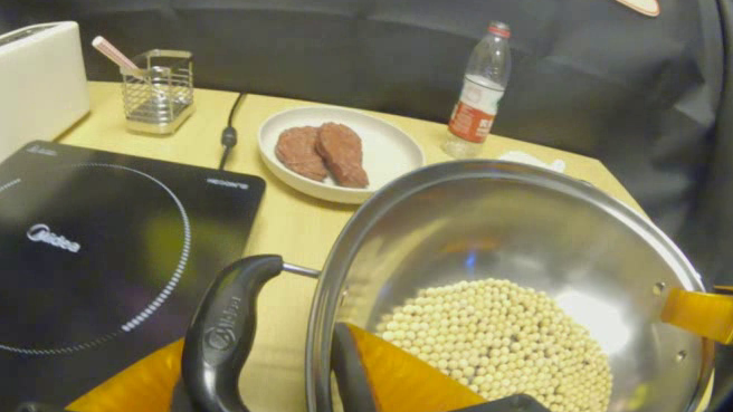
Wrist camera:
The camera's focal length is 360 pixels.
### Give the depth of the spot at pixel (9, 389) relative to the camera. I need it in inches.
3.6 inches

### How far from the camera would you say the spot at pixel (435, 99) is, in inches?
24.3 inches

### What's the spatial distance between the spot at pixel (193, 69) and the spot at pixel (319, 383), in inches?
24.3 inches

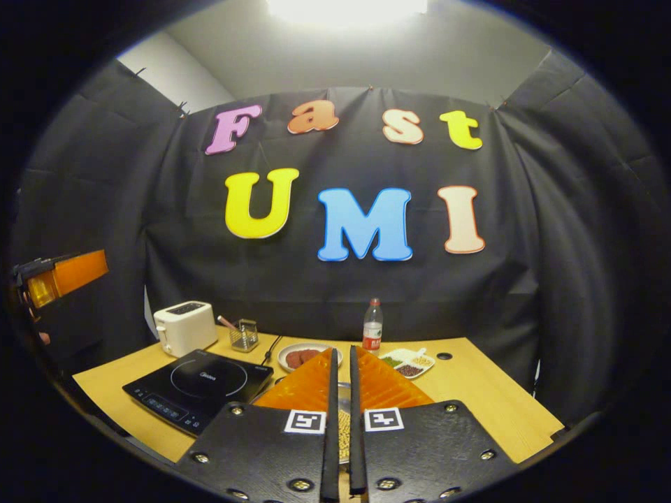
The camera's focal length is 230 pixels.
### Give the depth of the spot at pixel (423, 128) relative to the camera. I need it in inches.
31.8 inches

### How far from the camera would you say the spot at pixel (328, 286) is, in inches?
32.0 inches

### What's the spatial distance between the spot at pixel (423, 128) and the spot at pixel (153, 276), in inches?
55.0 inches

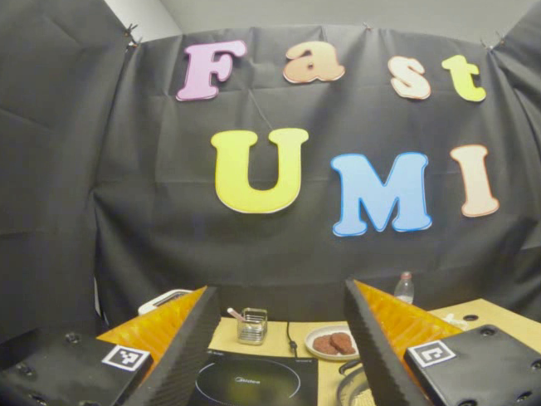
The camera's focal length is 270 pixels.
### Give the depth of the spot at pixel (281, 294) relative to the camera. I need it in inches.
34.9 inches

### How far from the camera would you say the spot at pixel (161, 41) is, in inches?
42.1 inches

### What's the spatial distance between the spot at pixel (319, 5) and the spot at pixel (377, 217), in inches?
89.7 inches

